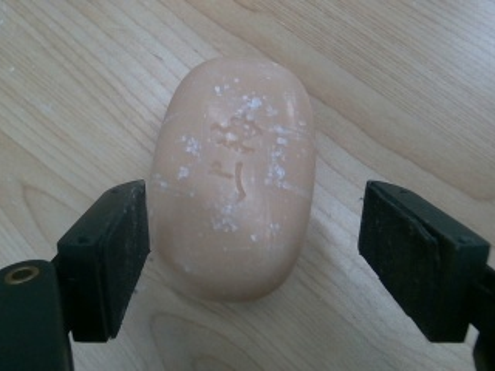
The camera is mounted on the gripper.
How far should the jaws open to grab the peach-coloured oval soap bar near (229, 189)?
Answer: about 0.055m
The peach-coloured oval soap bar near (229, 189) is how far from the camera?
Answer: about 0.108m
